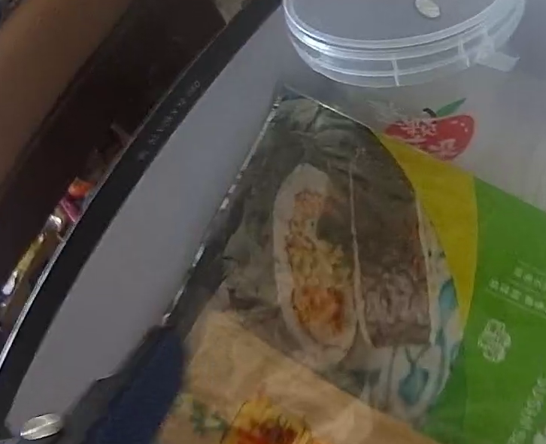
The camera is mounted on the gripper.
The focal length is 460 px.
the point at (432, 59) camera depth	162 mm.
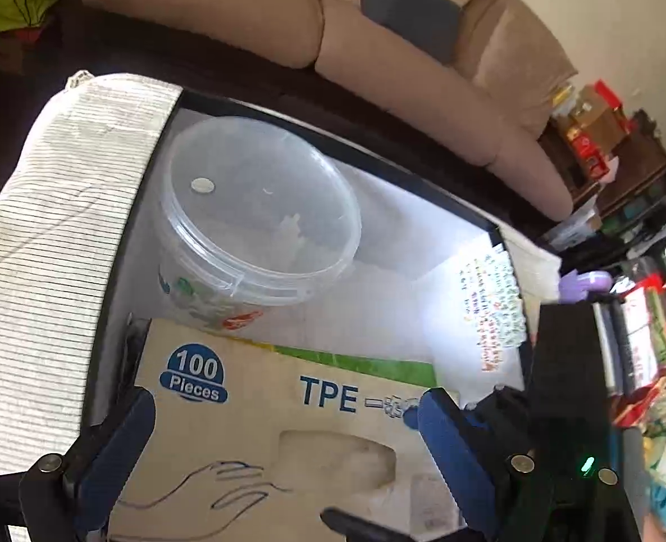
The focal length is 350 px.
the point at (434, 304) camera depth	343 mm.
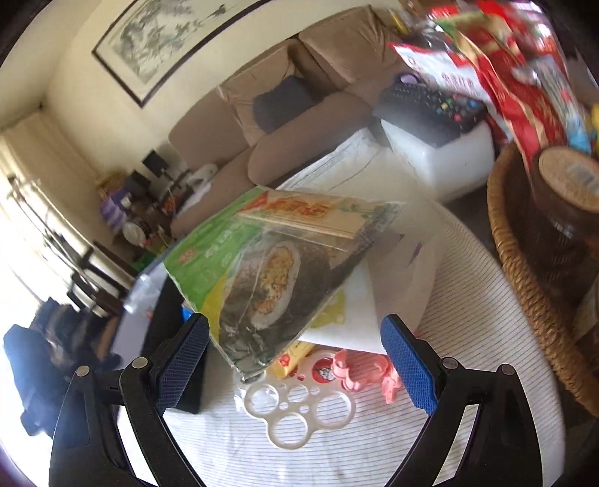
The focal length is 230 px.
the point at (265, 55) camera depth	1087 mm.
